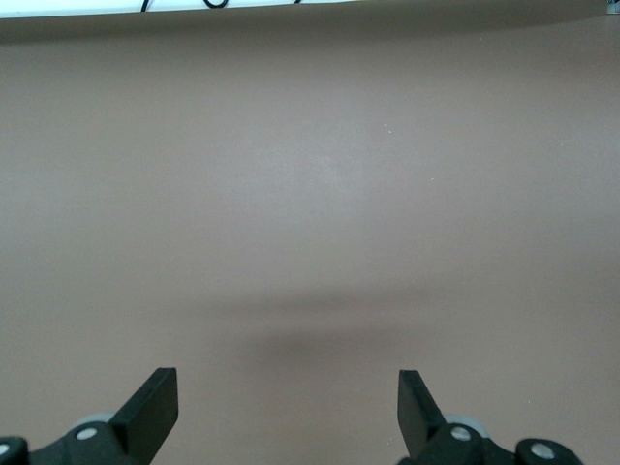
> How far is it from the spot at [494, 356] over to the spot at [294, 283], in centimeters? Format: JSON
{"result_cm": 32.2}
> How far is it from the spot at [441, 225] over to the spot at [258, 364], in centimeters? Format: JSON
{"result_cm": 34.6}
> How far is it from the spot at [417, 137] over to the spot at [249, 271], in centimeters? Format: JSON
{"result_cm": 31.8}
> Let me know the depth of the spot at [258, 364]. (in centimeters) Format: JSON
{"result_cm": 57.0}
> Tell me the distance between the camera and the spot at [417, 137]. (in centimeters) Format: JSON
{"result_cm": 55.2}
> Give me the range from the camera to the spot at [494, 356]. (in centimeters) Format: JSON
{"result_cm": 56.4}
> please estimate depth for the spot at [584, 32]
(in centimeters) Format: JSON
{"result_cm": 54.6}
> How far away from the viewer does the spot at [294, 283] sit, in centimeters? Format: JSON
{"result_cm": 56.3}
